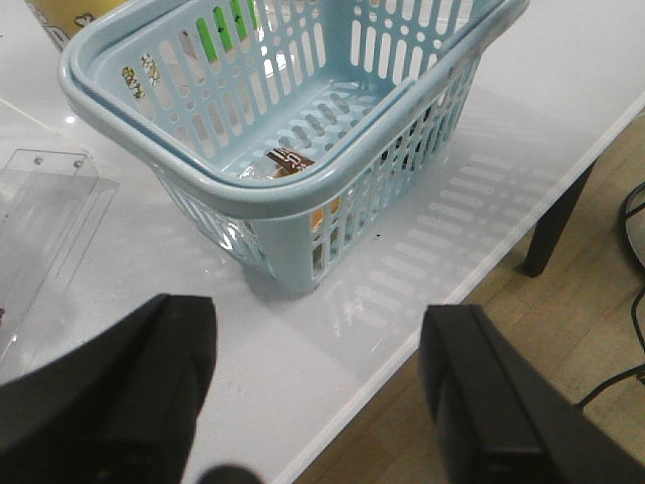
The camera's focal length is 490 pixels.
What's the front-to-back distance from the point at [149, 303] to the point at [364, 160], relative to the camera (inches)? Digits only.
7
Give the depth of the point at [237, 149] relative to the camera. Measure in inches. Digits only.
20
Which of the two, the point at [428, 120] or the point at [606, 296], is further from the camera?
point at [606, 296]
